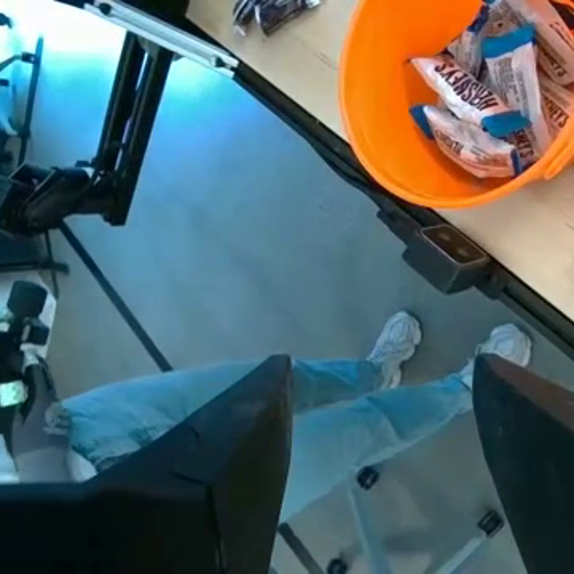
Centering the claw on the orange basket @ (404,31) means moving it three centimetres right and nine centimetres up.
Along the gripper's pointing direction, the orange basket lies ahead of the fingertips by twenty-seven centimetres.
